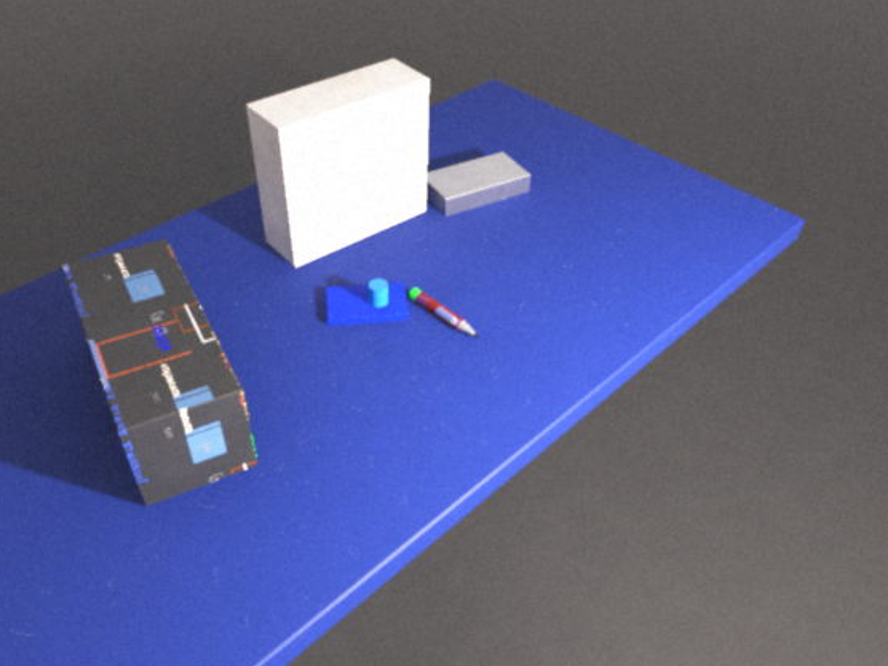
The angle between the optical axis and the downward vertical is 48 deg.
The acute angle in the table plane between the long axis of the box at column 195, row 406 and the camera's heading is 31 deg.
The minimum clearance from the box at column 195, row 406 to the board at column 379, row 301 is 12 cm.
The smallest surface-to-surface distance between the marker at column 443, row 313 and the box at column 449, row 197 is 15 cm.
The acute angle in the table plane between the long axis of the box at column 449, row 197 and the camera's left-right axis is 30 deg.
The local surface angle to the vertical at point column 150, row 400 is 90 deg.
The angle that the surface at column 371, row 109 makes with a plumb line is 0 deg.
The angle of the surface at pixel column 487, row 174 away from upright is 90 deg.
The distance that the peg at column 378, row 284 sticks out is 2 cm.
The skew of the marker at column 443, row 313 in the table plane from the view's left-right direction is 45 deg.
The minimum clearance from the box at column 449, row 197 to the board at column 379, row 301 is 14 cm.
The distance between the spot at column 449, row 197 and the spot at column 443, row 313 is 19 cm.
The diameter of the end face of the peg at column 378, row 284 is 2 cm.
